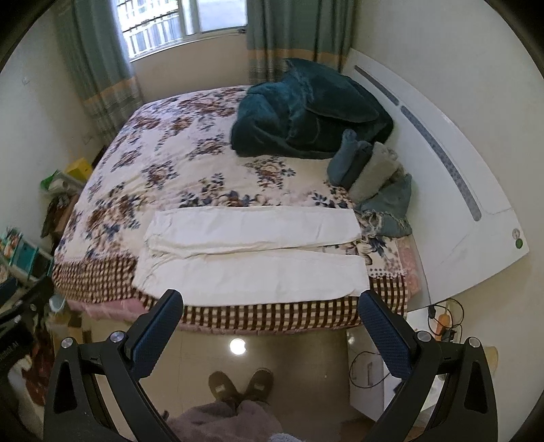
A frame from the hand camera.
**Of the point at (175, 218) and the point at (281, 69), which sits deeper in the scene?**
the point at (281, 69)

**What depth would a depth sensor at the camera report for the point at (176, 185)? Round it.**
0.92 m

**the depth at the point at (136, 142)? Round it.**
1.14 m

**What's the camera's distance to the point at (236, 304)? Round it.**
0.65 m

**I want to know how far the point at (283, 249) is from the camera. Round it.**
0.76 m

**depth of the point at (369, 98)
Round it.**
0.95 m

